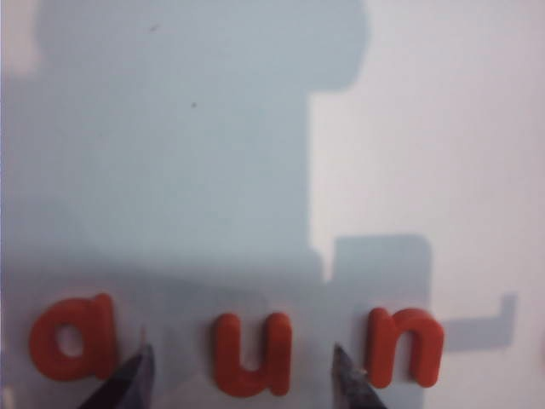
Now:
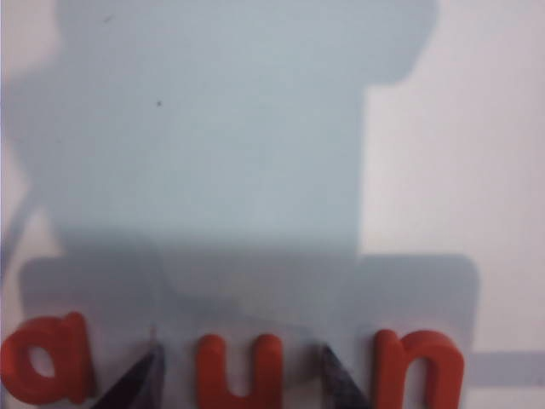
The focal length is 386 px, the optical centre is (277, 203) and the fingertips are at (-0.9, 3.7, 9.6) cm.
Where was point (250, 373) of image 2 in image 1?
[263, 349]
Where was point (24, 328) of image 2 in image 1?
[55, 308]
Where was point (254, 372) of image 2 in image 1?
[266, 349]
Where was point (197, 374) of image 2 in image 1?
[215, 350]
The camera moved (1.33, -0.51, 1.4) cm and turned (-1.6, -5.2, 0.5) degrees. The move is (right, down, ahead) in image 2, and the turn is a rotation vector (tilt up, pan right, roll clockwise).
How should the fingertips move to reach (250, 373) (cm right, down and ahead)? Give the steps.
Match in image 1: (263, 349)
Lens distortion: small
With the camera's turn undone = (263, 349) rotated by (1.6, 5.2, -0.5) degrees = (299, 337)
Shift in x = 299 − 250 = 49 px
Pixels from centre = 299 − 277 = 22 px
Depth = (focal length × move right − pixels from centre × move ahead) / shift = (386 × 1.33 − 22 × 1.4) / 49 = (513.38 − 30.8) / 49 = 482.58 / 49 = 9.8 cm
Right of the camera = (x − centre x) × depth / focal length = (250 − 277) × 9.8 / 386 = -0.7 cm
Down from the camera = (y − centre y) × depth / focal length = (373 − 203) × 9.8 / 386 = 4.3 cm
Offset = (right, down, depth) − fingertips = (-0.7, 4.3, 9.8) − (-0.9, 3.7, 9.6) = (0.2, 0.6, 0.2) cm
Between the fingers? yes
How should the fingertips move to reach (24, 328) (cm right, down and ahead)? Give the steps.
Match in image 1: (55, 308)
Lens distortion: small
With the camera's turn undone = (55, 308) rotated by (1.6, 5.2, -0.5) degrees = (102, 294)
Shift in x = 102 − 24 = 78 px
Pixels from centre = 102 − 277 = -175 px
Depth = (focal length × move right − pixels from centre × move ahead) / shift = (386 × 1.33 − (-175) × 1.4) / 78 = (513.38 − (-245)) / 78 = 758.38 / 78 = 9.7 cm
Right of the camera = (x − centre x) × depth / focal length = (24 − 277) × 9.7 / 386 = -6.4 cm
Down from the camera = (y − centre y) × depth / focal length = (328 − 203) × 9.7 / 386 = 3.1 cm
Offset = (right, down, depth) − fingertips = (-6.4, 3.1, 9.7) − (-0.9, 3.7, 9.6) = (-5.5, -0.6, 0.1) cm
Between the fingers? no
